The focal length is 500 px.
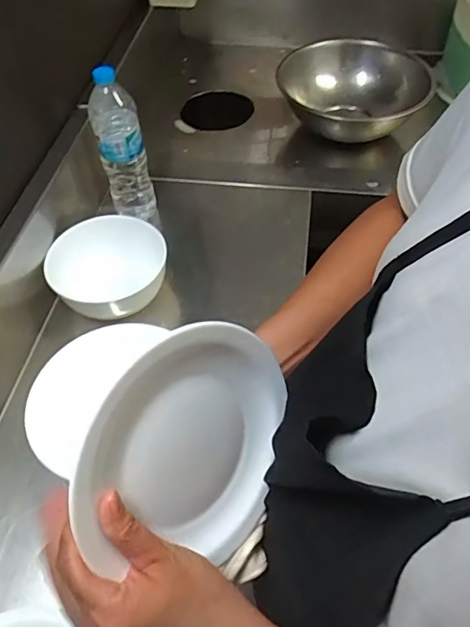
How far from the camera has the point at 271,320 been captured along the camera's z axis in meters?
0.464

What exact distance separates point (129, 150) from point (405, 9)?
101.0cm

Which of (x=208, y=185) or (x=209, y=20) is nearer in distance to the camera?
(x=208, y=185)

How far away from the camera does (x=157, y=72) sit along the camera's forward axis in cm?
138.4

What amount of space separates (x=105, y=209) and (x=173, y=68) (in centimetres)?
64.3

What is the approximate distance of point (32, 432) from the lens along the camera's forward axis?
50.2cm

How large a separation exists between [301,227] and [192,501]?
670mm

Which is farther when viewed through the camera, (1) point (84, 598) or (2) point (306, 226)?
(2) point (306, 226)

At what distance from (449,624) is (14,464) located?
594mm

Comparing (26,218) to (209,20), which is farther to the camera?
(209,20)

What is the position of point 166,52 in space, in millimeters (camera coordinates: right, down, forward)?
(-191, -724, 1374)

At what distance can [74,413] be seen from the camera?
1.722 ft

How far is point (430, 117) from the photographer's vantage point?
3.688 feet

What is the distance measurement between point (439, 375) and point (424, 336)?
0.027 m

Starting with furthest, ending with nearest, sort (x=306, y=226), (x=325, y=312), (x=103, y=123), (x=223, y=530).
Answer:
(x=306, y=226), (x=103, y=123), (x=325, y=312), (x=223, y=530)

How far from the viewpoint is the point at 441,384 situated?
25.6 centimetres

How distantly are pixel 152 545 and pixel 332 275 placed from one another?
28.5 cm

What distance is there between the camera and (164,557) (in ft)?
1.049

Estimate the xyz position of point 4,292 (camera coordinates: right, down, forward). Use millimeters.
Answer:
(-378, -35, 815)

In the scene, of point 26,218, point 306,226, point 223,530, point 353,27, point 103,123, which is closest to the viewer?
point 223,530

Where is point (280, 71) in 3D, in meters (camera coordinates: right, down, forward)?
(0.107, -0.564, 1.154)

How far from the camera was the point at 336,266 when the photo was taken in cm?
48.2

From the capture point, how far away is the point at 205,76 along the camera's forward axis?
1.390 meters
